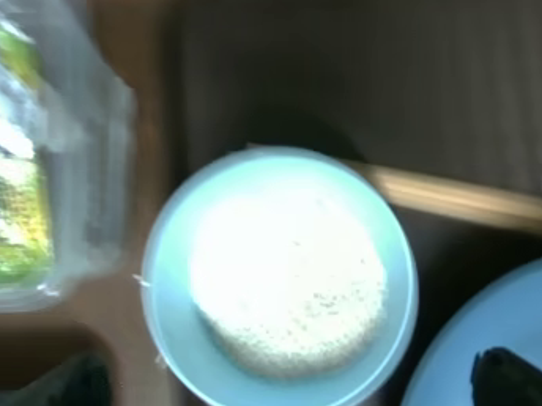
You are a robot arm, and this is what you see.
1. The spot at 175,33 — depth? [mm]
290 mm.
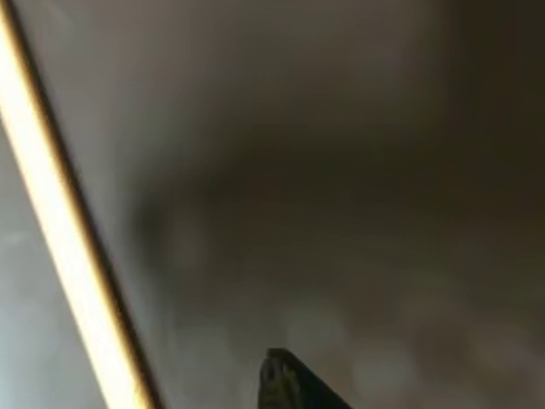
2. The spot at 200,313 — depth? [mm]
141 mm.
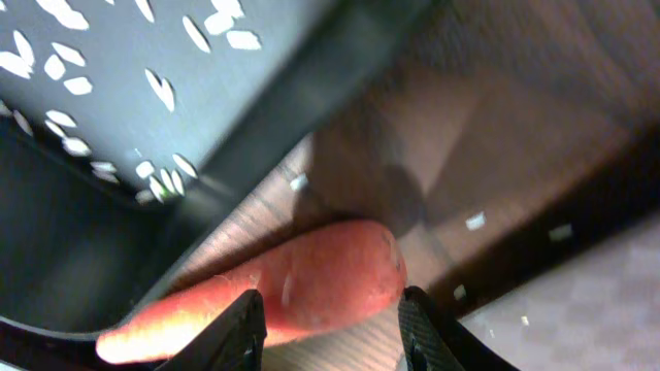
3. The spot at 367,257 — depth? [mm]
95 mm.
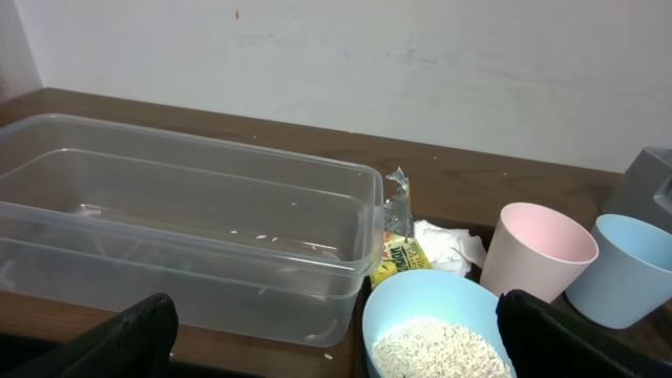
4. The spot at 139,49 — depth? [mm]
566 mm.
